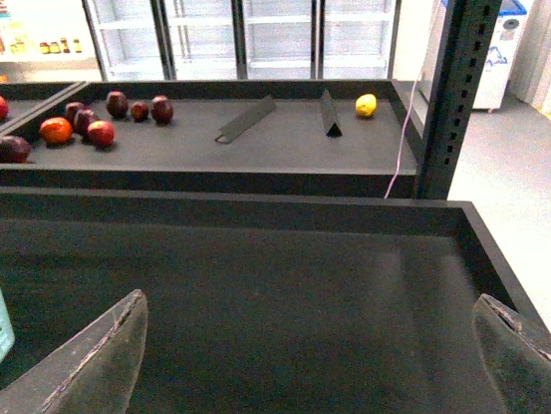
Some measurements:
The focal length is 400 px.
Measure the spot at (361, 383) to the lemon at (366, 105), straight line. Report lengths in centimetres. Somewhere around 98.6cm.
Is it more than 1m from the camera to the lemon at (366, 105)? Yes
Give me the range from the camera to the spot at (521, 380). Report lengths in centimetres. Looks like 8.2cm.
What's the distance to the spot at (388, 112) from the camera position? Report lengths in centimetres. It's roughly 135.5cm from the lens.
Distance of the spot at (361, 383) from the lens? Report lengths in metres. That's 0.519m.
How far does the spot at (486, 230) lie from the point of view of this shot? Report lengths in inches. Estimated at 27.0in.
